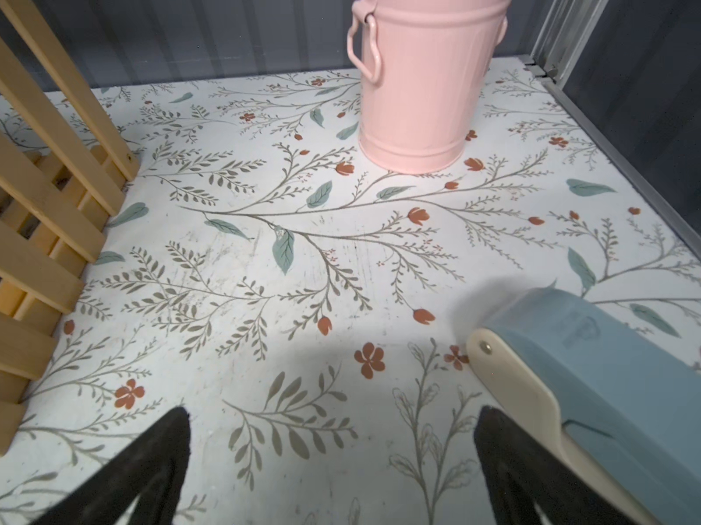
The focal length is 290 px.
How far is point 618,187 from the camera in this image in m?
0.237

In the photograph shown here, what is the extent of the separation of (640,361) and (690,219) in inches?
8.95

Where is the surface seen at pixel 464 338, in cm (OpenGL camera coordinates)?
(6.3, -4.0, -16.8)

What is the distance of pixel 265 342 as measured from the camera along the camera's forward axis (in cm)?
16.5

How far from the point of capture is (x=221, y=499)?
0.416ft

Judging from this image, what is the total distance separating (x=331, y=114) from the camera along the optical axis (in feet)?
0.973

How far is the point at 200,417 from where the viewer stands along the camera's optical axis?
5.67 inches

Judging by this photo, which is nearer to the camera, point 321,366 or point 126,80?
point 321,366

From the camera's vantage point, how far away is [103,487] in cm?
6.1

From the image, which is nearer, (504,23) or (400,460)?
(400,460)

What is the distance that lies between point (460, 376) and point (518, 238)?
10.5cm

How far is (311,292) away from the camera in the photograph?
183 millimetres

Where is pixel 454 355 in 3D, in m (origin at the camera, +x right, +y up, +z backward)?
(0.056, -0.047, -0.163)

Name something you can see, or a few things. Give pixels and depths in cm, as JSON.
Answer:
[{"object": "blue-and-cream stapler", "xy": [640, 399], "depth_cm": 10.6}]

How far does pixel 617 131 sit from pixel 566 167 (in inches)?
4.63

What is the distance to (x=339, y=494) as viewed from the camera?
129 millimetres

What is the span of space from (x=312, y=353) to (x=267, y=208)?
11.3 centimetres

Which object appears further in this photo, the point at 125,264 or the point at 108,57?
the point at 108,57
